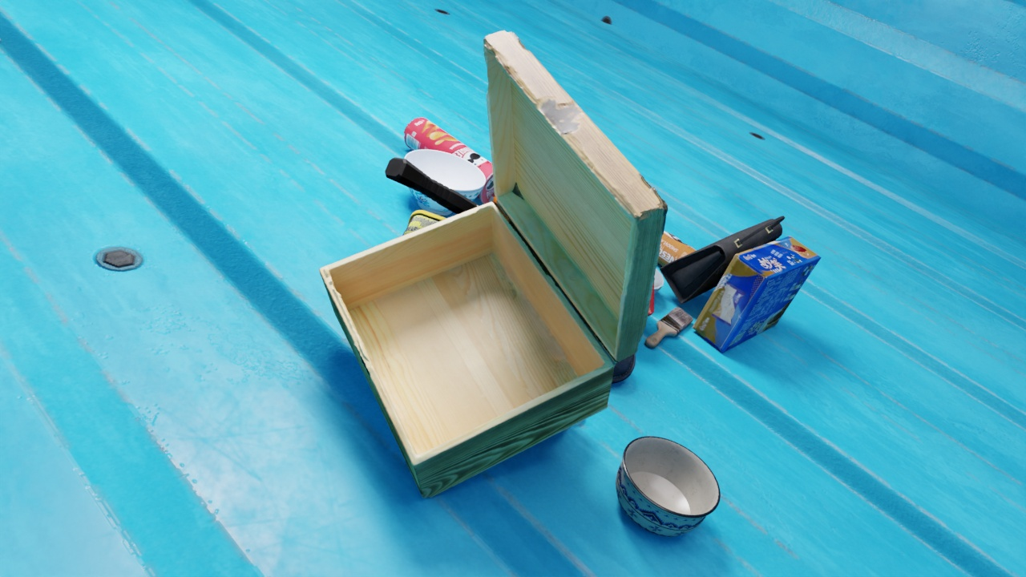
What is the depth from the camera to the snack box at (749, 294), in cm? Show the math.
Edge pixels: (793, 237), (716, 349)
Physical size across the line of sight ~ 22.6 cm
Size in the image = sqrt((793 - 716)**2 + (349 - 237)**2) = 136 px
Focal length ~ 740 px
Depth = focal length * physical size / size in the image = 740 * 22.6 / 136 = 123.0 cm
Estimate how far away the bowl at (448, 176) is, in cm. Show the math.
Edge pixels: (404, 156), (486, 181)
Physical size across the line of sight ~ 14.9 cm
Size in the image = sqrt((486 - 404)**2 + (181 - 156)**2) = 86 px
Depth = focal length * physical size / size in the image = 740 * 14.9 / 86 = 128.2 cm
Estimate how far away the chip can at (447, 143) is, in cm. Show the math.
Edge pixels: (405, 127), (493, 194)
Physical size across the line of sight ~ 21.2 cm
Size in the image = sqrt((493 - 405)**2 + (194 - 127)**2) = 111 px
Depth = focal length * physical size / size in the image = 740 * 21.2 / 111 = 141.3 cm
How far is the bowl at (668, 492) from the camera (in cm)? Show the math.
Edge pixels: (616, 487), (719, 487)
Physical size across the line of sight ~ 11.7 cm
Size in the image = 719 - 616 = 103 px
Depth = focal length * physical size / size in the image = 740 * 11.7 / 103 = 84.1 cm
